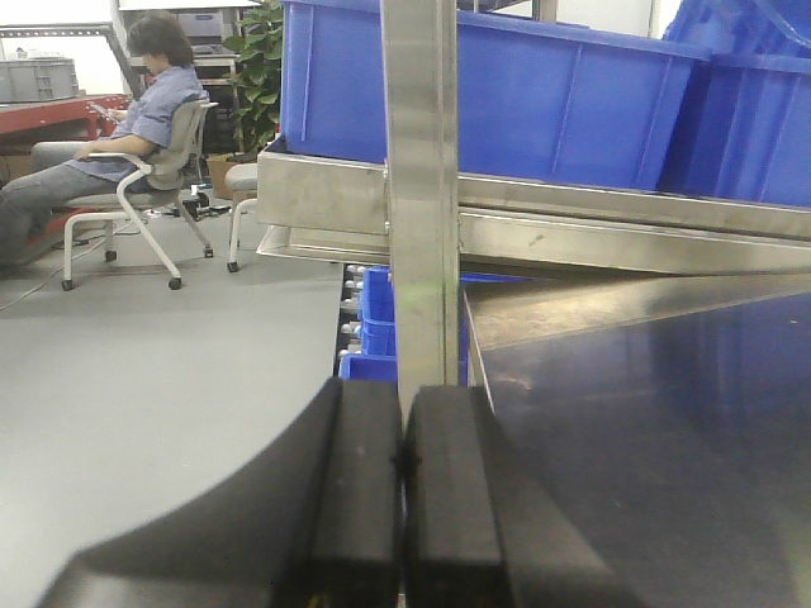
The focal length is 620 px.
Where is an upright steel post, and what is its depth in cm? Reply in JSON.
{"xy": [421, 190], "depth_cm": 56.7}
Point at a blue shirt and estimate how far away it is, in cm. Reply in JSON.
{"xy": [157, 112], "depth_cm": 248.6}
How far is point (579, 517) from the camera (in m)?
0.32
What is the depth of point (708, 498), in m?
0.31
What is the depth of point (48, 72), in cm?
310.4
